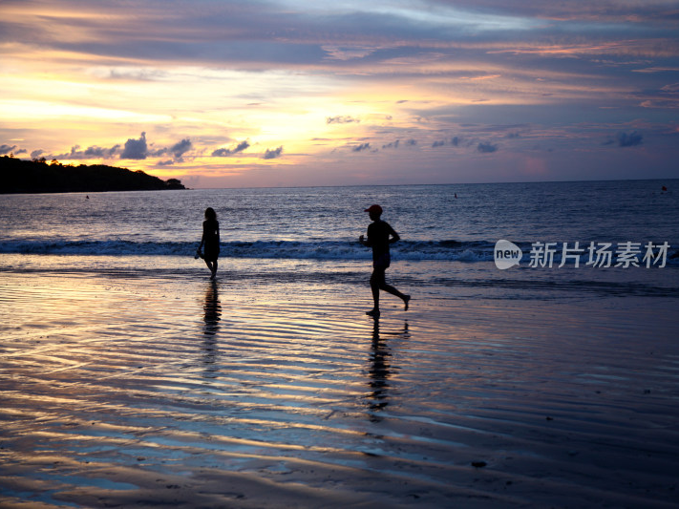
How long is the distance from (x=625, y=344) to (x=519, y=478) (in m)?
5.07

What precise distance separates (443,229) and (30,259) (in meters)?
26.8

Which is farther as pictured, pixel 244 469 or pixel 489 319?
pixel 489 319

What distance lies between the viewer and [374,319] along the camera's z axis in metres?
9.84

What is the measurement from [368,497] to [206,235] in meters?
13.3

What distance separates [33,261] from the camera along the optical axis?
21.6m

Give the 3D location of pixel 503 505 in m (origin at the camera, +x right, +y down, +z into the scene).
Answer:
(0.89, 1.36, 3.18)

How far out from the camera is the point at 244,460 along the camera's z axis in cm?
376

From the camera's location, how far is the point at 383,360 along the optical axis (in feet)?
22.3

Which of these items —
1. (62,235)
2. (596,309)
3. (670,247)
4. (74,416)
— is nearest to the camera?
(74,416)

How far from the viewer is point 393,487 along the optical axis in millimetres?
3387

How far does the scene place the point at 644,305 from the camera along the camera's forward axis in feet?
37.6

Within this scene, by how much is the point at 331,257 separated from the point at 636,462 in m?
20.3

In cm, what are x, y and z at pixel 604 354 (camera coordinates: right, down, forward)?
(324, 122, 720)

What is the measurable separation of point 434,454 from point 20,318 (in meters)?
8.03

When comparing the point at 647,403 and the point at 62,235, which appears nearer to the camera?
the point at 647,403

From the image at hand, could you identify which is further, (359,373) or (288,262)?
(288,262)

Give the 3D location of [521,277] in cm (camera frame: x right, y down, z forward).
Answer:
(503, 63, 1622)

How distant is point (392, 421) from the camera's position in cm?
459

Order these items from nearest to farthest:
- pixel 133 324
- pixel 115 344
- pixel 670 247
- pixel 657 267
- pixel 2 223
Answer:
pixel 115 344, pixel 133 324, pixel 657 267, pixel 670 247, pixel 2 223

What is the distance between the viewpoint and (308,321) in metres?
9.40

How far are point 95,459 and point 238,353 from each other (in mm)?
3295

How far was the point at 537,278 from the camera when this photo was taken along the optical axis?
52.2ft
